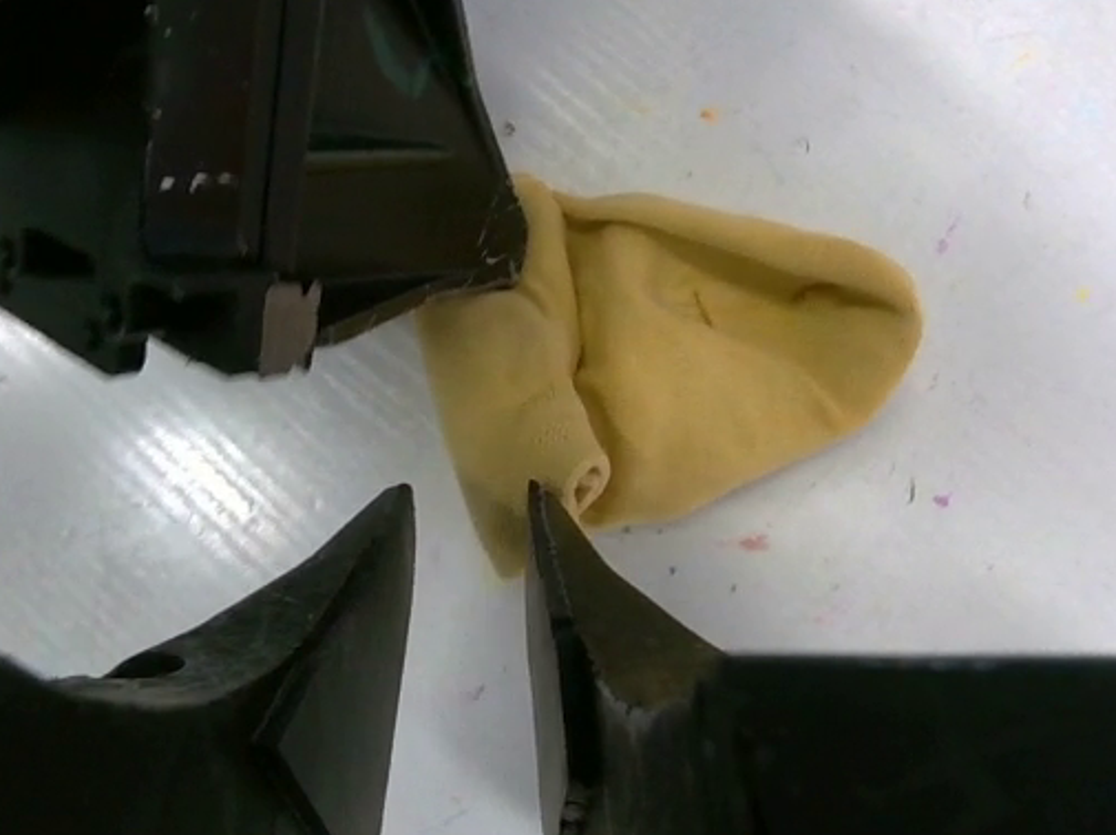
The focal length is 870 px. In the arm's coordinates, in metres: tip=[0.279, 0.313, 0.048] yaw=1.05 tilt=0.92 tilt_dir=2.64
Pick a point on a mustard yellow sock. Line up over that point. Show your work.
Mustard yellow sock: at (679, 347)
Going straight down, the gripper lands at: (475, 501)
Gap right in the picture ~ 0.041 m
Gap up in the picture ~ 0.031 m
Picture right, in the arm's axes = (cos(yaw), sin(yaw)) = (cos(1.05), sin(1.05)) = (0.498, 0.867)
Picture up, in the arm's axes = (-sin(yaw), cos(yaw)) = (-0.867, 0.498)
Move = gap right * picture right + gap up * picture up = 0.041 * (0.498, 0.867) + 0.031 * (-0.867, 0.498) = (-0.006, 0.051) m
New position = tip + move = (0.279, 0.313) + (-0.006, 0.051) = (0.273, 0.364) m
Distance to move = sqrt((-0.006)**2 + 0.051**2) = 0.051 m
Lined up before the move (within 0.02 m)? 0.051 >= 0.02, so no
